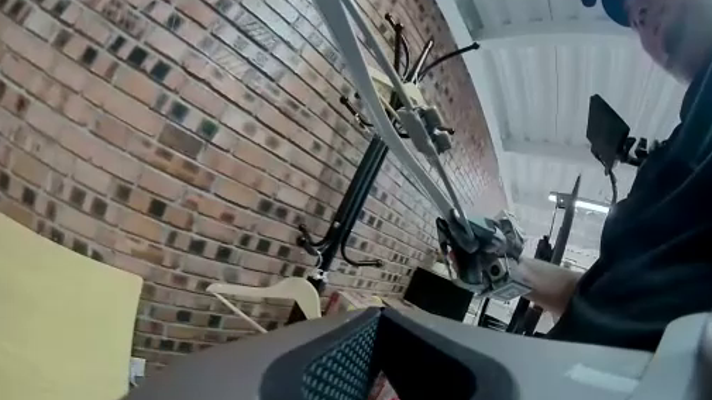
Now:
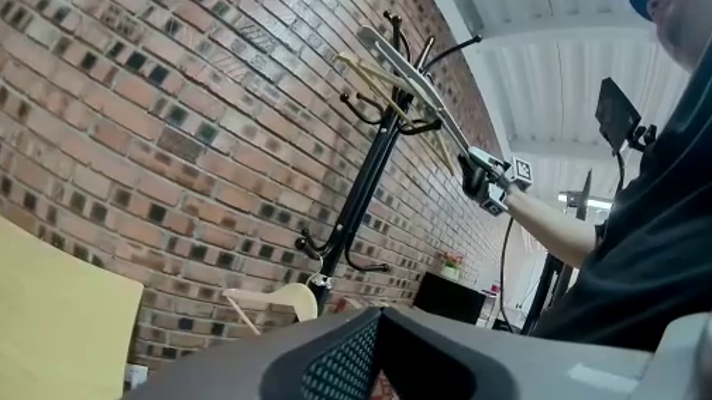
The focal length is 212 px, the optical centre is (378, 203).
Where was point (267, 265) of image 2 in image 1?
[264, 259]
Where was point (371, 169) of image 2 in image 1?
[368, 168]
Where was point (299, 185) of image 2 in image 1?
[297, 181]
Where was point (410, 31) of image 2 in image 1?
[411, 32]
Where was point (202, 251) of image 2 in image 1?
[201, 245]
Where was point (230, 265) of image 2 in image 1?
[228, 259]
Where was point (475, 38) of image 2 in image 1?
[474, 45]
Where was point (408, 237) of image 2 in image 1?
[400, 233]
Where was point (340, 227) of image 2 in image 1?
[337, 224]
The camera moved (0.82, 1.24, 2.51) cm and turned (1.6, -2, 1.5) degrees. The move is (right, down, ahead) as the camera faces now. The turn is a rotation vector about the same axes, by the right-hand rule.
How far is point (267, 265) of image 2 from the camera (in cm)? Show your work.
Same point in image 1: (264, 259)
Lens distortion: too large to triangulate
Estimated depth ~ 62.5 cm
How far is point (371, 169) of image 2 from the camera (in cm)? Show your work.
Same point in image 1: (368, 168)
Lens distortion: small
With the camera's turn undone = (368, 168) rotated by (-1.6, 2, -1.5) degrees = (375, 174)
Disparity in y = 174 - 169 = 5 px, too small to triangulate
Estimated depth ~ 47.7 cm
